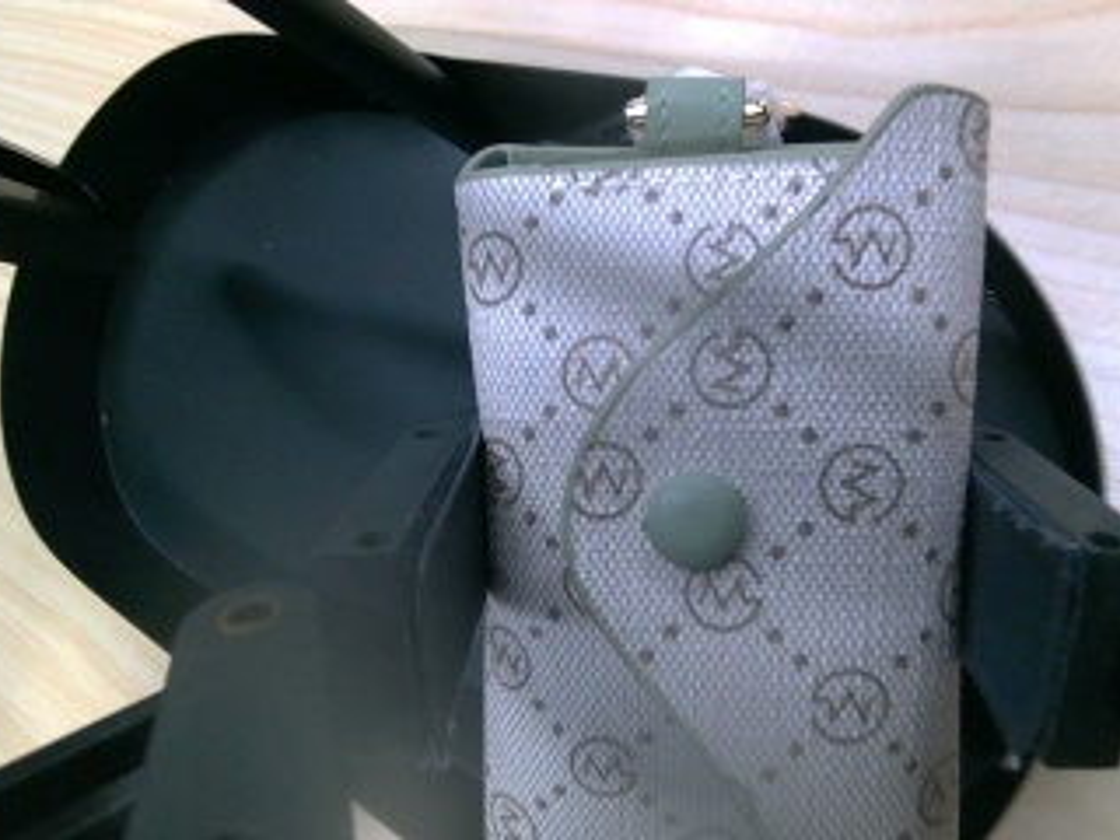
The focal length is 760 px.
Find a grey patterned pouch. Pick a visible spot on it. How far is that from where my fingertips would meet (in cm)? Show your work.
Where the fingertips would meet: at (692, 463), depth ≈ 11.2 cm
Grey patterned pouch: at (722, 292), depth ≈ 7.6 cm
Forward = object depth - fingertip depth = 7.6 - 11.2 = -3.6 cm
Right of the fingertips ≈ 0.0 cm
Down from the fingertips ≈ -1.9 cm
Distance = √(forward² + right² + down²) = √((-3.6)² + 0.0² + (-1.9)²) = 4.1 cm
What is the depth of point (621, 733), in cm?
8.5
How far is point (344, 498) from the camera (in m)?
0.20
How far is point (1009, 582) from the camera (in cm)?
7.6
